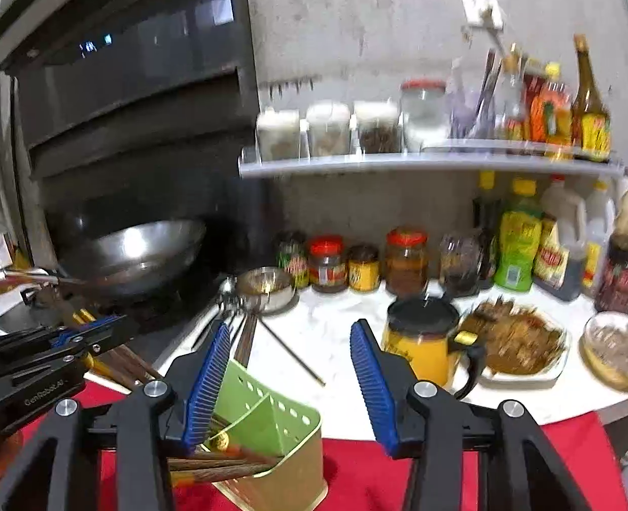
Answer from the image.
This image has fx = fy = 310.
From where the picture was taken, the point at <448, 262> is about 0.61 m away.
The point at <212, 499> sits 0.25 m from the camera.
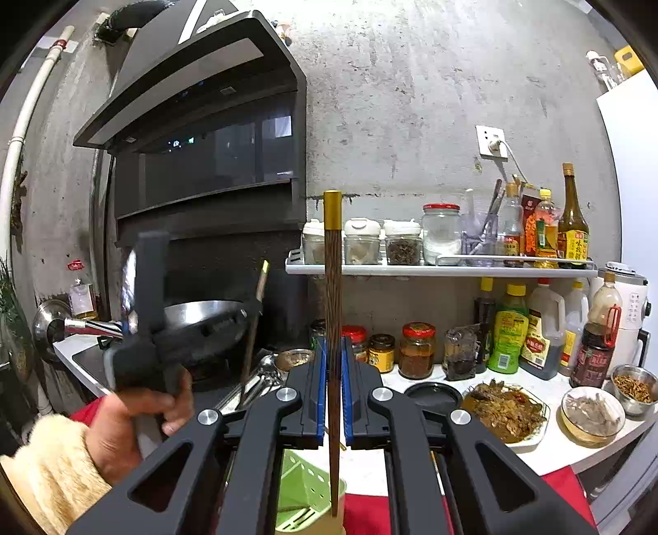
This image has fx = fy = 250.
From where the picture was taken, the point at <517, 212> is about 0.46 m away.
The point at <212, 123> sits 0.61 m from the camera.
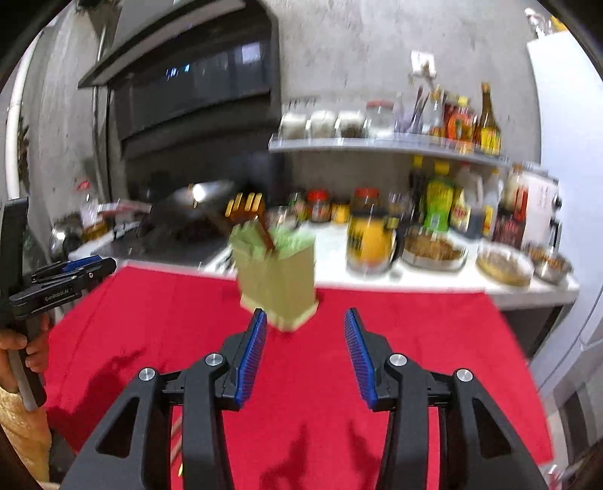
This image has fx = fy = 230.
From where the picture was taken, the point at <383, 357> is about 0.08 m away.
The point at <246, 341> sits 0.09 m from the camera.
